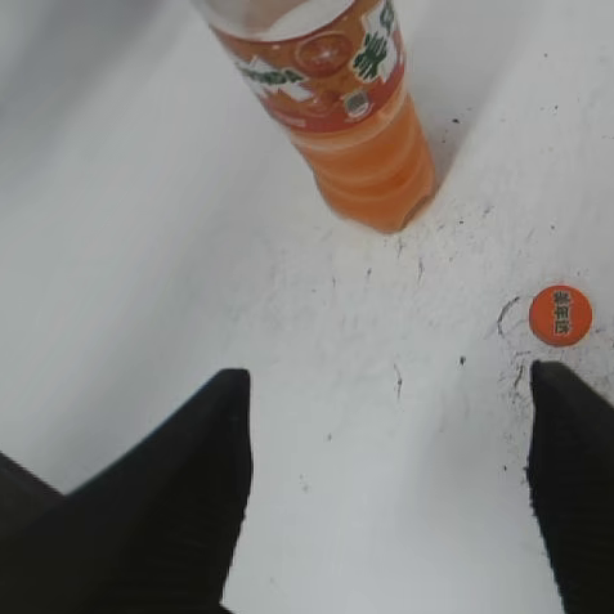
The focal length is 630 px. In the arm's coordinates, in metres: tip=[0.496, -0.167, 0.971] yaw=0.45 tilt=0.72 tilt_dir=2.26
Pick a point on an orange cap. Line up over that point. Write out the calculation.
Orange cap: at (561, 316)
Where the gripper would land: (466, 442)
Gap right in the image ≈ 0.049 m
Gap up in the image ≈ 0.057 m
Image right, in the arm's axes = (cos(yaw), sin(yaw)) = (cos(0.45), sin(0.45)) = (0.900, 0.435)
Image up, in the arm's axes = (-sin(yaw), cos(yaw)) = (-0.435, 0.900)
Move = gap right × image right + gap up × image up = 0.049 × (0.900, 0.435) + 0.057 × (-0.435, 0.900) = (0.019, 0.073) m
Target = tip + move = (0.496, -0.167) + (0.019, 0.073) = (0.515, -0.094) m
Length of the move = √(0.019² + 0.073²) = 0.075 m
Lined up already (within 0.02 m)? 0.075 ≥ 0.02, so no
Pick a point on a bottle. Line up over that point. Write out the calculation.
Bottle: at (321, 61)
Where the gripper would land: (466, 442)
Gap right in the image ≈ -0.030 m
Gap up in the image ≈ 0.111 m
Image right, in the arm's axes = (cos(yaw), sin(yaw)) = (cos(0.45), sin(0.45)) = (0.900, 0.435)
Image up, in the arm's axes = (-sin(yaw), cos(yaw)) = (-0.435, 0.900)
Move = gap right × image right + gap up × image up = -0.030 × (0.900, 0.435) + 0.111 × (-0.435, 0.900) = (-0.075, 0.087) m
Target = tip + move = (0.496, -0.167) + (-0.075, 0.087) = (0.421, -0.080) m
Length of the move = √((-0.075)² + 0.087²) = 0.115 m
Lined up already (within 0.02 m)? 0.115 ≥ 0.02, so no
